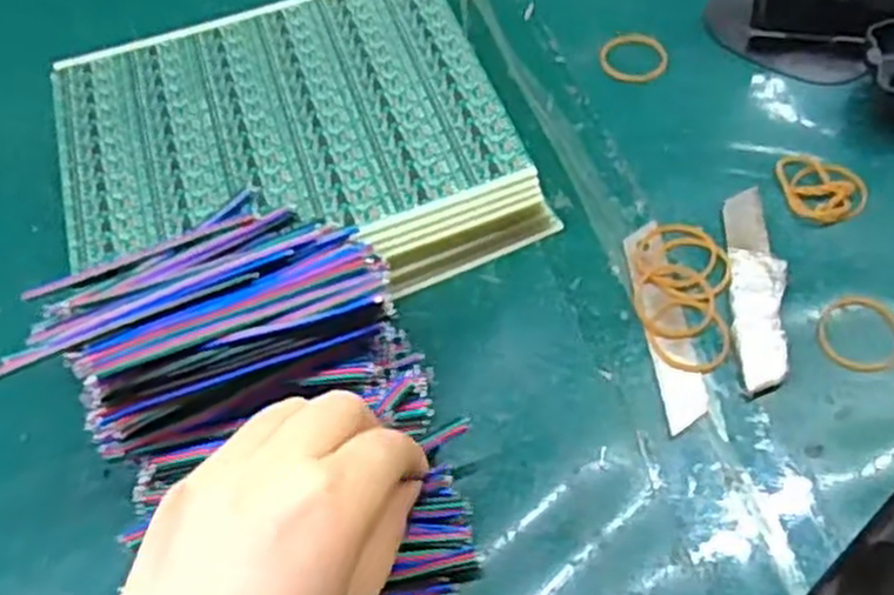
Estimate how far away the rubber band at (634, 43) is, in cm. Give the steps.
Edges: (598, 58), (669, 58)
Real span ≈ 3.6 cm
Span in the image = 669 - 598 = 71 px
Focal length ≈ 860 px
Distance from the camera = focal length × real span / span in the image = 860 × 3.6 / 71 = 43.6 cm
